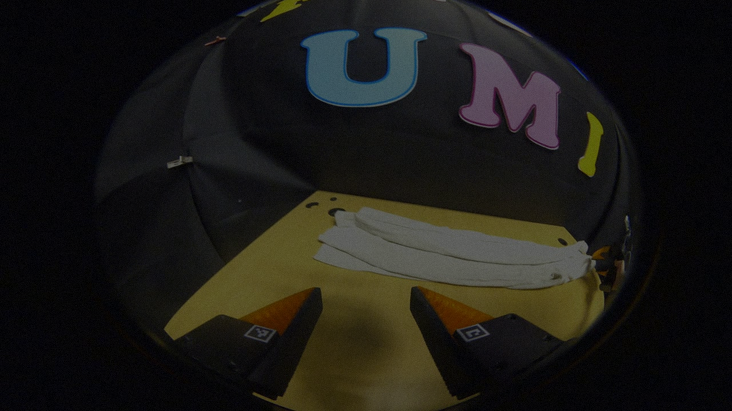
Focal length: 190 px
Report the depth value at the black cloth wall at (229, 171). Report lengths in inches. The depth is 21.4 inches.
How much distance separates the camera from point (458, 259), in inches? Point (458, 259) sits about 14.1 inches away.
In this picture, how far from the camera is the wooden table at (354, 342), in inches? About 7.5 inches from the camera.
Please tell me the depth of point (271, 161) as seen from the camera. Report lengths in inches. That's 23.3 inches.
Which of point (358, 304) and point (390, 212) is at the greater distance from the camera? Point (390, 212) lies farther out.
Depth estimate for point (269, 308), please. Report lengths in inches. Estimated at 3.7 inches.
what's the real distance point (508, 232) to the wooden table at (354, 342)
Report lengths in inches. It's about 21.9 inches.
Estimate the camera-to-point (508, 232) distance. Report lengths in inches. 17.9 inches or so.
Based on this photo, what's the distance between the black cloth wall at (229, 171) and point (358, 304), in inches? Just about 26.6 inches.
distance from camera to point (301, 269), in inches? It's 12.8 inches away.
